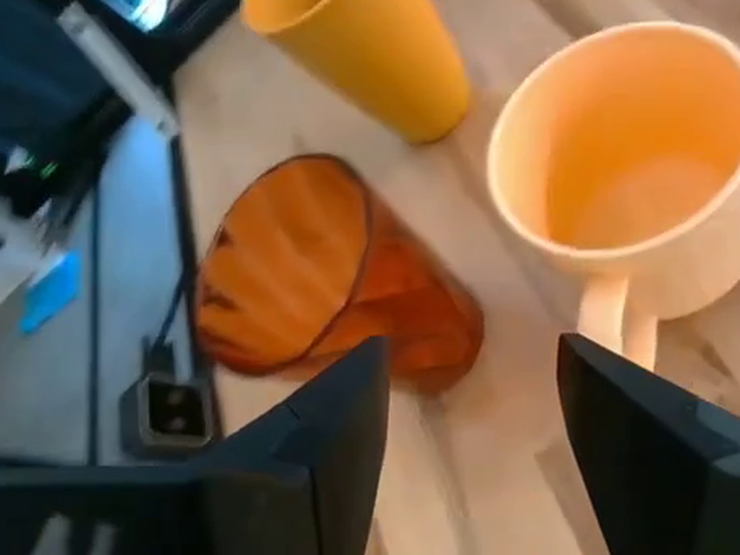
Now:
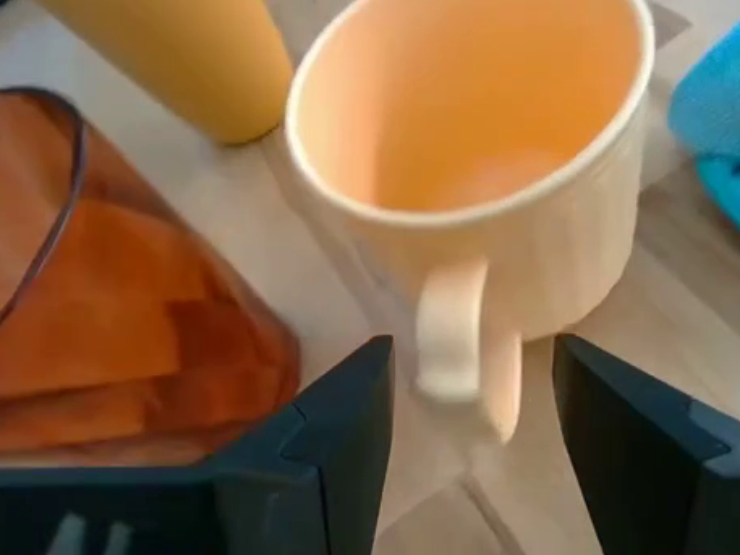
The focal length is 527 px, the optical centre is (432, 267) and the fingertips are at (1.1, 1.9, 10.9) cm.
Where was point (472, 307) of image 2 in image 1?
[618, 308]
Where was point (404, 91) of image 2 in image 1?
[568, 132]
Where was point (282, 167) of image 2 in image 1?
[462, 165]
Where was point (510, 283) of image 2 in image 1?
[647, 288]
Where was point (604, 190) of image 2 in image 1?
[721, 229]
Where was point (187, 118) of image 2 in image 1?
[386, 125]
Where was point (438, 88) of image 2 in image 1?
[595, 125]
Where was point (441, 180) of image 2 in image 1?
[596, 191]
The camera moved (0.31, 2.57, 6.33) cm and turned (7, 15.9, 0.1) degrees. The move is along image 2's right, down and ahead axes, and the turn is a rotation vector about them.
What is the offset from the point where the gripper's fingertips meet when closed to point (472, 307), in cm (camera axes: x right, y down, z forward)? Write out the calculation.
Same point in image 1: (618, 308)
Lens distortion: small
Without the rotation = (618, 308) rotated by (-7, -15.9, -0.1) degrees = (466, 370)
Disparity in y = 370 − 307 = 63 px
Pixels from centre = 370 − 267 = 103 px
Depth = (focal length × move down − pixels from centre × move ahead) / disparity = (527 × 2.57 − 103 × 6.33) / 63 = (1354.39 − 651.99) / 63 = 702.4 / 63 = 11.1 cm
Right of the camera = (x − centre x) × depth / focal length = (472 − 432) × 11.1 / 527 = 0.8 cm
Down from the camera = (y − centre y) × depth / focal length = (307 − 267) × 11.1 / 527 = 0.8 cm
From the fingertips = (right, down, depth) − fingertips = (0.8, 0.8, 11.1) − (1.1, 1.9, 10.9) = (-0.3, -1.1, 0.2) cm
Between the fingers? maybe
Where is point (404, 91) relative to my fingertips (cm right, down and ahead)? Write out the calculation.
Same point in image 1: (568, 132)
Lens distortion: small
Without the rotation = (568, 132) rotated by (-7, -15.9, -0.1) degrees = (417, 202)
Disparity in y = 202 − 91 = 111 px
Pixels from centre = 202 − 267 = -65 px
Depth = (focal length × move down − pixels from centre × move ahead) / disparity = (527 × 2.57 − (-65) × 6.33) / 111 = (1354.39 − (-411.45)) / 111 = 1765.84 / 111 = 15.9 cm
Right of the camera = (x − centre x) × depth / focal length = (404 − 432) × 15.9 / 527 = -0.8 cm
Down from the camera = (y − centre y) × depth / focal length = (91 − 267) × 15.9 / 527 = -5.3 cm
From the fingertips = (right, down, depth) − fingertips = (-0.8, -5.3, 15.9) − (1.1, 1.9, 10.9) = (-1.9, -7.2, 5.0) cm
Between the fingers? no
